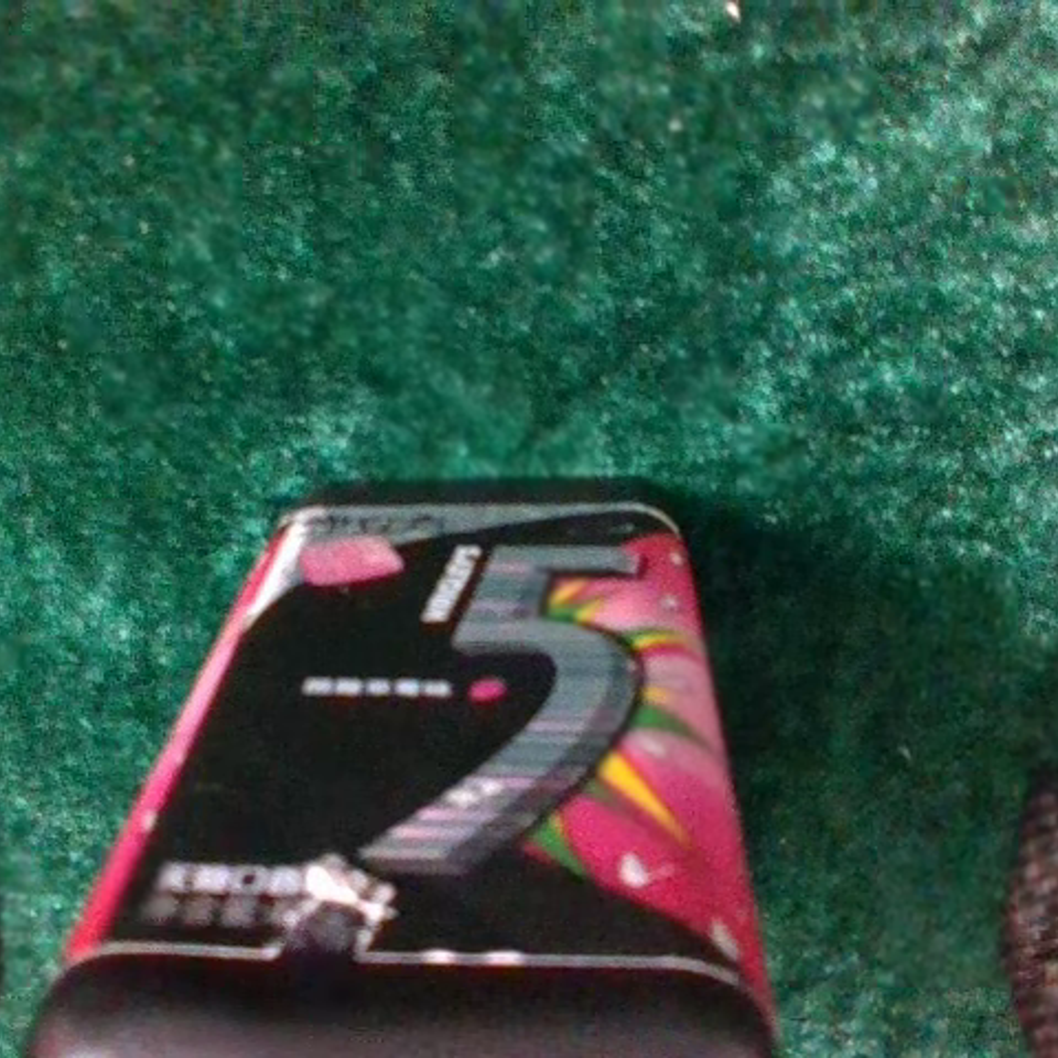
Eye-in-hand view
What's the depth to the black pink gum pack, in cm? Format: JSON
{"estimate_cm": 8.9}
